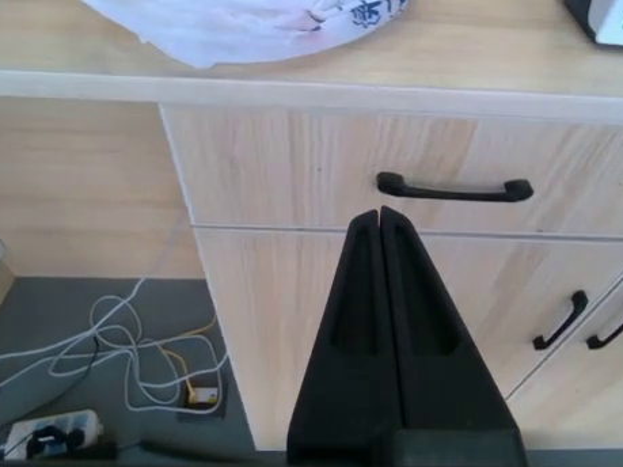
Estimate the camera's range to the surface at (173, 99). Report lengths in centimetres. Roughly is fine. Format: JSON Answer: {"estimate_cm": 30}
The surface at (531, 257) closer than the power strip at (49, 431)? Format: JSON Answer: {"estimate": true}
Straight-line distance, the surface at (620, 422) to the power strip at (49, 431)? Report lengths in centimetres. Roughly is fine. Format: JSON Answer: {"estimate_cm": 117}
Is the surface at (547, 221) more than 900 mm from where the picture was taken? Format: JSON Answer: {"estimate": false}
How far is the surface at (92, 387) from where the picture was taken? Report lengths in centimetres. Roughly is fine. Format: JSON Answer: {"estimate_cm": 111}
